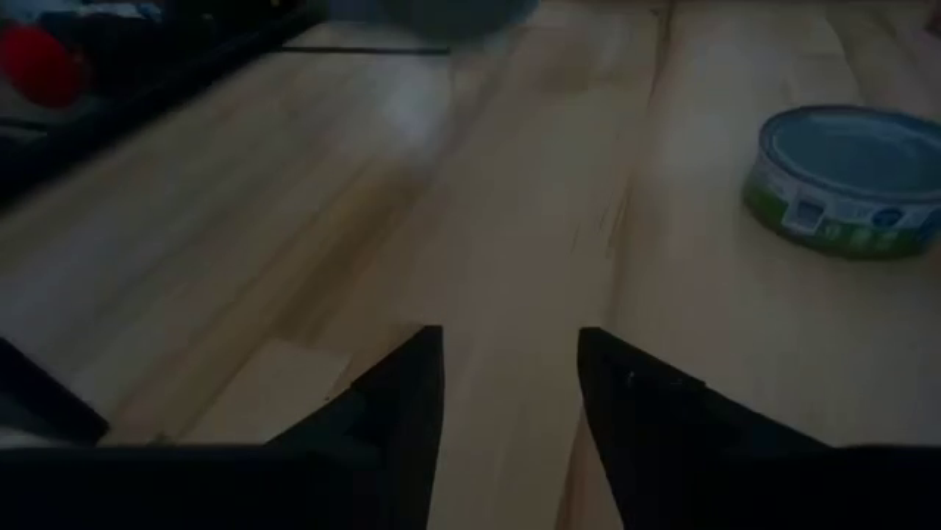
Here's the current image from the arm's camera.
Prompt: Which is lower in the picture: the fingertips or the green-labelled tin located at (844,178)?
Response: The fingertips.

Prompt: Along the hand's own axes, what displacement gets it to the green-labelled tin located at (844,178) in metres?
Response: Right 0.147 m; up 0.023 m; forward 0.105 m.

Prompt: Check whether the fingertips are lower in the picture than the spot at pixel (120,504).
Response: No.

